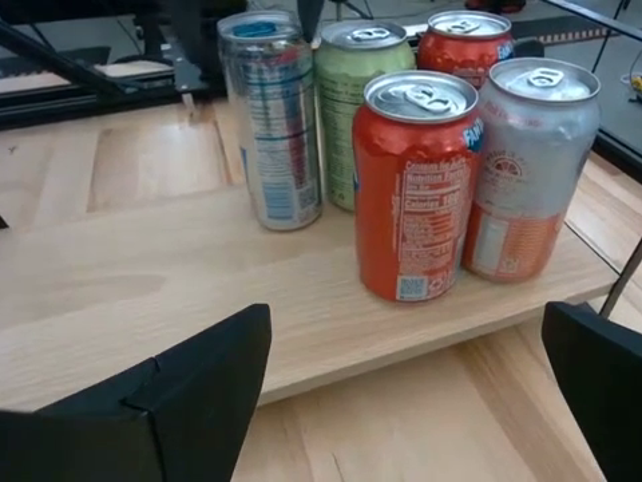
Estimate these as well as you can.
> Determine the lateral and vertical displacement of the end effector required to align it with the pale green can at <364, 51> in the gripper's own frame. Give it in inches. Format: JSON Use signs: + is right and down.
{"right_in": -1, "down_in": -3}
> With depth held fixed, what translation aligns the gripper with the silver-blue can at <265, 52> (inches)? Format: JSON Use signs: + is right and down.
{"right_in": -3, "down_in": -3}
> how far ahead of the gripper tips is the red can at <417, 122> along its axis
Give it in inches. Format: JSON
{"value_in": 4}
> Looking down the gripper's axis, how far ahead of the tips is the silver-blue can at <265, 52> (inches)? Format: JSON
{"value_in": 7}
